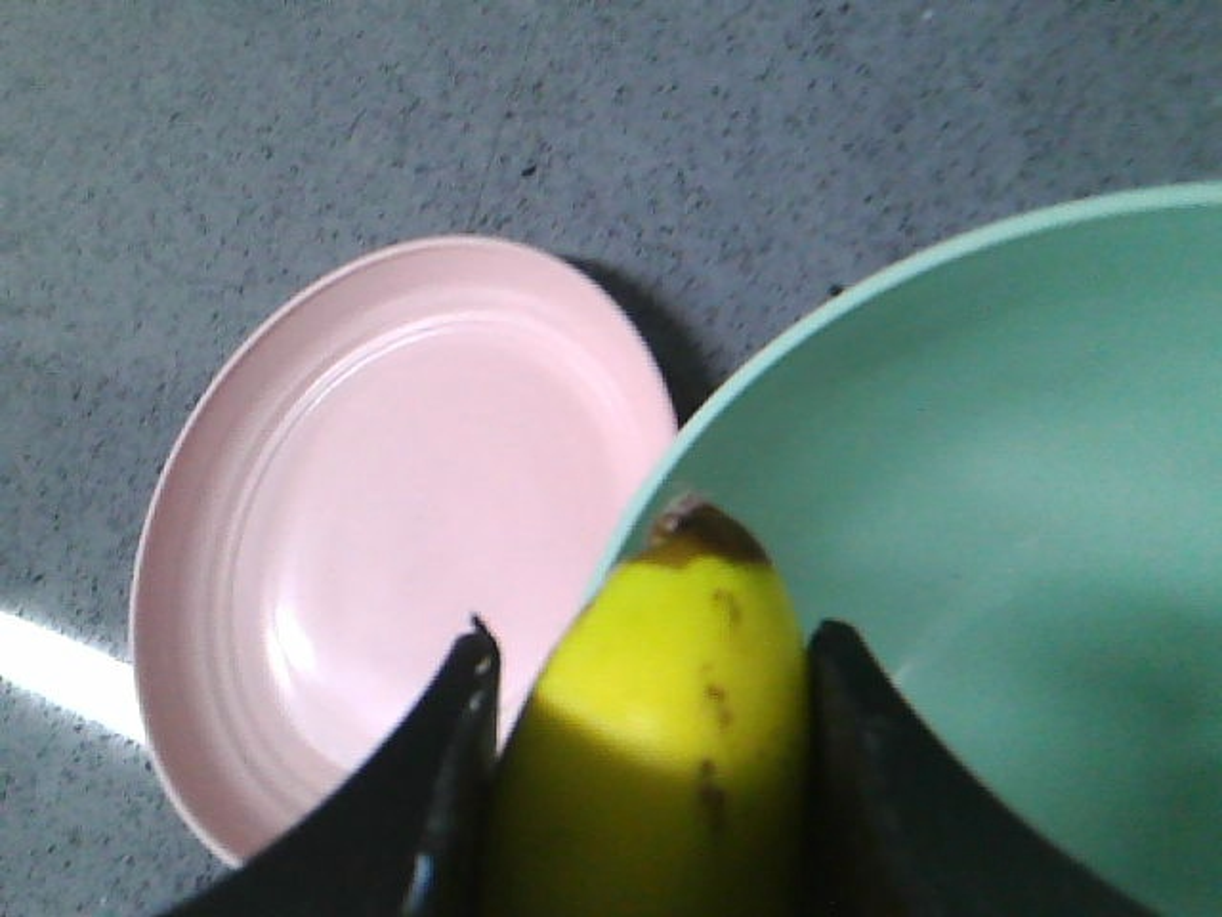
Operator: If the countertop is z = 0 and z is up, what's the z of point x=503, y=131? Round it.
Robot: 0.00 meters
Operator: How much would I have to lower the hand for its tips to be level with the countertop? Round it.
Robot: 0.14 meters
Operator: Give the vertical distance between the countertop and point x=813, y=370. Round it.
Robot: 0.09 meters
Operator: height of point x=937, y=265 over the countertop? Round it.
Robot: 0.10 meters
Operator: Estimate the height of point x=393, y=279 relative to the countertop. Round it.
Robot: 0.02 meters
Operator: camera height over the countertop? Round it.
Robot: 0.25 meters
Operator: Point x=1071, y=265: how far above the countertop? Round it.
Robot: 0.09 meters
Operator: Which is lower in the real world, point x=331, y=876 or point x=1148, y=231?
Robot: point x=1148, y=231
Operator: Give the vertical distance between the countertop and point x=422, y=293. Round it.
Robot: 0.02 meters
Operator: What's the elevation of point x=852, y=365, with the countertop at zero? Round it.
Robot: 0.08 meters
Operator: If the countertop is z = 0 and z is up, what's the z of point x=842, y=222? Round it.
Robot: 0.00 meters
